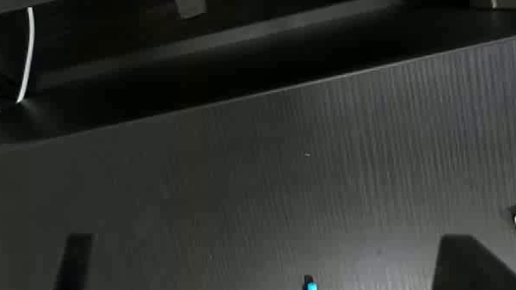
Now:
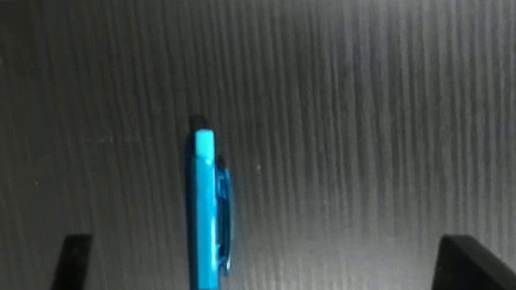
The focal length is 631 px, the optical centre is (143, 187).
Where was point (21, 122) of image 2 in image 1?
[214, 283]
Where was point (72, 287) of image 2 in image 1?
on the gripper
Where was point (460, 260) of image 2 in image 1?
on the gripper
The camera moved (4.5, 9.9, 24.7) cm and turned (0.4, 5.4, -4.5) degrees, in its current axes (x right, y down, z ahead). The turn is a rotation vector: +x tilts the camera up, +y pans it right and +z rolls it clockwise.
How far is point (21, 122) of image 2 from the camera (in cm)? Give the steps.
Match in image 1: (214, 283)
Lens distortion: small
Corrected for the turn = (214, 283) rotated by (-0.4, -5.4, 4.5) degrees = (146, 290)
Parallax in y = 290 - 122 = 168 px
Pixels from centre = 290 - 187 = 103 px
Depth = (focal length * move down - pixels from centre * move ahead) / parallax = (631 * 9.9 - 103 * 24.7) / 168 = (6246.9 - 2544.1) / 168 = 3702.8 / 168 = 22.0 cm
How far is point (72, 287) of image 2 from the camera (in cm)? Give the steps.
Match in image 1: it moves with the camera, so can't triangulate
Depth ≈ 12.8 cm
